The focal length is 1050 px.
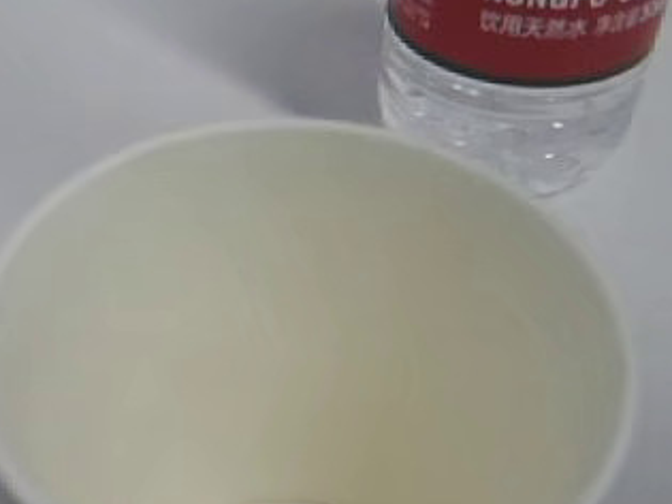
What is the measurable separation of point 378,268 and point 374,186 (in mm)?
13

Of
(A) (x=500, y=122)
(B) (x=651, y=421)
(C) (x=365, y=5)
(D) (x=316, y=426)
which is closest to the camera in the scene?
(D) (x=316, y=426)

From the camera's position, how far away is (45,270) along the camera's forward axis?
123 millimetres

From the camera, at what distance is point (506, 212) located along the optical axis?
134mm

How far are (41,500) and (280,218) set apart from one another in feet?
0.190

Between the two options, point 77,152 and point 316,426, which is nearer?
point 316,426

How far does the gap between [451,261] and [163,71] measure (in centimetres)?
17.5

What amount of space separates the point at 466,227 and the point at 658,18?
126 mm

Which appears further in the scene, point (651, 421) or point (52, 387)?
point (651, 421)

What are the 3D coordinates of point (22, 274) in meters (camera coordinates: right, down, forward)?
(-0.036, 0.003, 0.119)

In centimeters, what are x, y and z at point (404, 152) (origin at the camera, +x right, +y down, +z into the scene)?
(0.9, -1.3, 13.8)

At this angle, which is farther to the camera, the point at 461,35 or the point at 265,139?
the point at 461,35

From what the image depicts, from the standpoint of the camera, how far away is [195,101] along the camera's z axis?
0.286m

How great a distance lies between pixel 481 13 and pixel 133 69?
0.362 feet

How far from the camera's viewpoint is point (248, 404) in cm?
16.7

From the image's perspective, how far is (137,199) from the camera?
0.438ft

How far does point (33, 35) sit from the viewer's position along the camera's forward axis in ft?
1.012

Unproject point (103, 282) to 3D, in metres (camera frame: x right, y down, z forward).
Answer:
(-0.030, 0.004, 0.134)

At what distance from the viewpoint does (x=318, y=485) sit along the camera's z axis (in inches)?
7.25

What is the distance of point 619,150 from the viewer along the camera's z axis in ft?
0.908

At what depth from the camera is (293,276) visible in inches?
5.97

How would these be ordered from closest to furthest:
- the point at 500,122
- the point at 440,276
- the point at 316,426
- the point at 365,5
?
the point at 440,276
the point at 316,426
the point at 500,122
the point at 365,5
